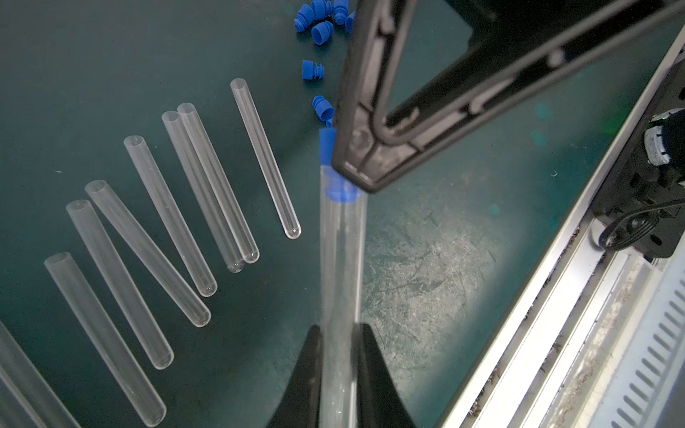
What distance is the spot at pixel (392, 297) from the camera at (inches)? It's roughly 8.0 in from the lens.
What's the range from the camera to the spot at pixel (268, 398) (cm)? Roughly 18.6 cm from the viewpoint.
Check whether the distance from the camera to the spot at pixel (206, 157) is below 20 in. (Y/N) Y.
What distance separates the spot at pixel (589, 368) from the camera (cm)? 19.5 cm or so.
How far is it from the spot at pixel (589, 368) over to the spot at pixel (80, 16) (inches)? About 22.1 in.
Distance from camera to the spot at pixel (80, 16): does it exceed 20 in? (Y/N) N.
